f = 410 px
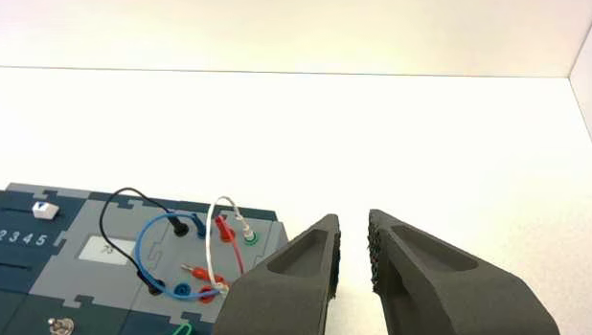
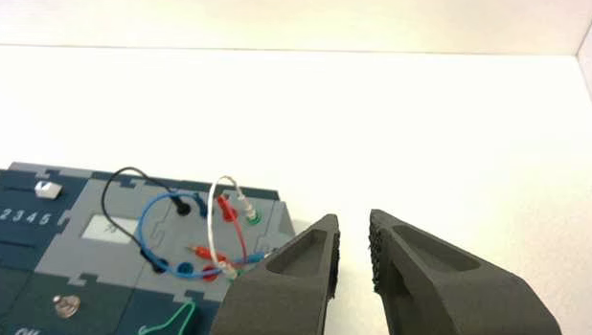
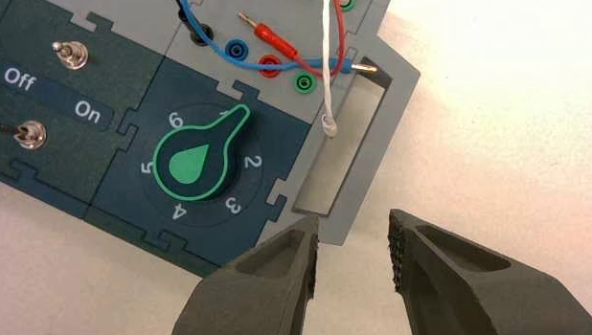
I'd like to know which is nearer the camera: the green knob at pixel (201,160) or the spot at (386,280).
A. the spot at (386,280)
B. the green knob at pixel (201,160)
B.
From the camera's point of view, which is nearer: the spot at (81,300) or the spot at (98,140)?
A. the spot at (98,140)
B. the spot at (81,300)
A.
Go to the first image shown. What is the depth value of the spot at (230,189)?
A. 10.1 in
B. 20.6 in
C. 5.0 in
B.
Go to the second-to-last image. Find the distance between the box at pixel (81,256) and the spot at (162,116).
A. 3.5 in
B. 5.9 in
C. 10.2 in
C.
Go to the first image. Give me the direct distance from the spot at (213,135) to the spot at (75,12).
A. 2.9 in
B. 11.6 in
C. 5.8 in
B.
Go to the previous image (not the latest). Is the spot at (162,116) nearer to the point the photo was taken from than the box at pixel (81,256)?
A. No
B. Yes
A.
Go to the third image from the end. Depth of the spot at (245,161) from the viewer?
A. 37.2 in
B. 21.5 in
B.
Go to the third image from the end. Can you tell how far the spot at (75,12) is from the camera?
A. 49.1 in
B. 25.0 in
B.
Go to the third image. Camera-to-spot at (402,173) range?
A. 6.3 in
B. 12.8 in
B.
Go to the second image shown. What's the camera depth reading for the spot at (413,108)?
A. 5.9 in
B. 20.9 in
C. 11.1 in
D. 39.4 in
B.
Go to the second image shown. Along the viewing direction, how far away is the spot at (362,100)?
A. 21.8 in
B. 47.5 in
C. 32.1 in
A.
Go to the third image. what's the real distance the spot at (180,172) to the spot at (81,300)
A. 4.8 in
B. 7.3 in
B.
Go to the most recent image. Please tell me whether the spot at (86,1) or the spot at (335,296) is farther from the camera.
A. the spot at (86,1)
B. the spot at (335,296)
B.
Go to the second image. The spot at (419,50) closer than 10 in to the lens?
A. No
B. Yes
A.
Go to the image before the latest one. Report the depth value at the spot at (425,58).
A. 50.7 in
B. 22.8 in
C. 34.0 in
B.
